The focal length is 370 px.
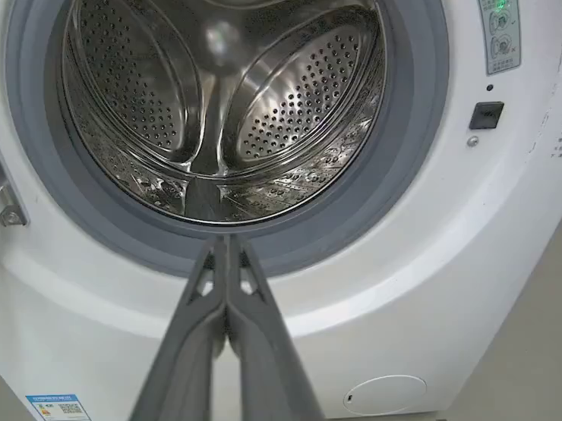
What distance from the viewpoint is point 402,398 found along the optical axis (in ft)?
1.754

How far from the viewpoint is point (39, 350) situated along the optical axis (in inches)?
15.32

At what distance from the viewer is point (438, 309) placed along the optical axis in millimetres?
423

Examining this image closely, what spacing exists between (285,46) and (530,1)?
42.6 centimetres

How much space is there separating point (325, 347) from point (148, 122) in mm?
489

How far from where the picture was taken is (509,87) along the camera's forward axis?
310 mm

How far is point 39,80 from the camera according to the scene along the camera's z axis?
252 millimetres

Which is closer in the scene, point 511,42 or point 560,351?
point 511,42

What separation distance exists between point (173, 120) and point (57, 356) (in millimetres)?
440

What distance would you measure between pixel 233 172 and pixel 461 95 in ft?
1.536

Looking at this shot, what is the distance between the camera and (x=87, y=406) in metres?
0.466

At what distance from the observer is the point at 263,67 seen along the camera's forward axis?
65.4 cm

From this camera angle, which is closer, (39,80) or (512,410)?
(39,80)

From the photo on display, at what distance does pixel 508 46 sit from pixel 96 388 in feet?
1.822

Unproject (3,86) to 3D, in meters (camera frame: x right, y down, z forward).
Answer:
(-0.207, -0.093, 0.252)

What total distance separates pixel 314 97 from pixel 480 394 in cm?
57.6

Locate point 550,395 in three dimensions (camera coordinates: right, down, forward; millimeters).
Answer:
(435, 301, 630)

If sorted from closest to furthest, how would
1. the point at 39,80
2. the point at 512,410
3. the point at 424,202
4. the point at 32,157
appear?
the point at 39,80
the point at 32,157
the point at 424,202
the point at 512,410

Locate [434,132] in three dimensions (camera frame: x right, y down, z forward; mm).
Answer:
(123, -64, 323)

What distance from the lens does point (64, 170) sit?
0.966ft

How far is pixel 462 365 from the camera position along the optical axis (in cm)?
49.9

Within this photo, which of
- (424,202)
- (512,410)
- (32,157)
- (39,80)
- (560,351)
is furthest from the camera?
(560,351)

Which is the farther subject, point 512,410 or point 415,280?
point 512,410
